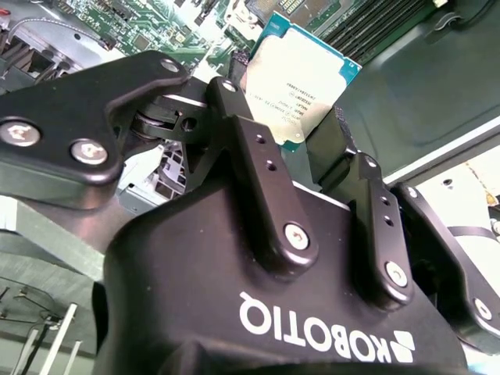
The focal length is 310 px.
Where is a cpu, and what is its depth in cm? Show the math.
Location: (302, 76)
Edge pixels: (249, 59), (328, 110)
Size in the image = sqrt((328 - 249)**2 + (110 - 59)**2) = 94 px
Real size ~ 4.0 cm
Depth = focal length * real size / size in the image = 310 * 4.0 / 94 = 13.2 cm
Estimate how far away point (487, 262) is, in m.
0.338
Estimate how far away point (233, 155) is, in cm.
7.8
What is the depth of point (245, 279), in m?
0.057
